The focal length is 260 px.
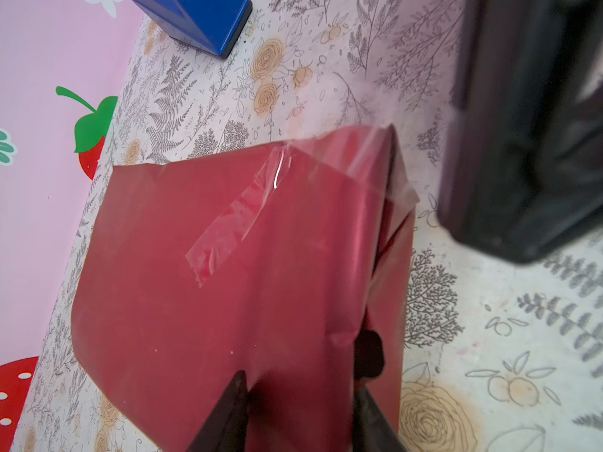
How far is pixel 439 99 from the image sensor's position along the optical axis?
0.517 feet

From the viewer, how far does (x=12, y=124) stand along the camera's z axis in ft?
1.229

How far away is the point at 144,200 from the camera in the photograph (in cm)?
15.6

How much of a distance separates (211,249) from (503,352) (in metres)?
0.141

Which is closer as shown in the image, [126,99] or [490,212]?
[490,212]

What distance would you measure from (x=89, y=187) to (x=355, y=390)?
1.799 ft

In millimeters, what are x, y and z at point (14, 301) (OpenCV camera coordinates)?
(-450, 110, 392)

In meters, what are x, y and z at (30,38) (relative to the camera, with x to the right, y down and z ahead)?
(-0.395, -0.255, 0.382)

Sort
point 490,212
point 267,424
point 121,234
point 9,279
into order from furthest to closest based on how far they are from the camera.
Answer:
1. point 9,279
2. point 121,234
3. point 267,424
4. point 490,212

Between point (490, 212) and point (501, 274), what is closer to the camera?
point (490, 212)

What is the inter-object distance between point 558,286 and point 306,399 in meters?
0.119

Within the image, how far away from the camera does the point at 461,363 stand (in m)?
0.123

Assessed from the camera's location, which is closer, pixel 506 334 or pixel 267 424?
pixel 267 424

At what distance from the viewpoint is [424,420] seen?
125 millimetres

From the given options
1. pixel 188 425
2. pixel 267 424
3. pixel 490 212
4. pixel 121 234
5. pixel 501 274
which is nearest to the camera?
pixel 490 212

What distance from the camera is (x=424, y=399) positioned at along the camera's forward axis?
0.127 m

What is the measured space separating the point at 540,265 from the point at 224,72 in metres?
0.308

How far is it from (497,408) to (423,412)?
32 mm

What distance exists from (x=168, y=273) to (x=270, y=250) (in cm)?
6.7

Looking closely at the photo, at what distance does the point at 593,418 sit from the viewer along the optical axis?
3.87 inches

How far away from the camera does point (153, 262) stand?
13.9cm

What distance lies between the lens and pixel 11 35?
368 mm

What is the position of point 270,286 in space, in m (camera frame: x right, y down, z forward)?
(-0.012, 0.021, 0.093)
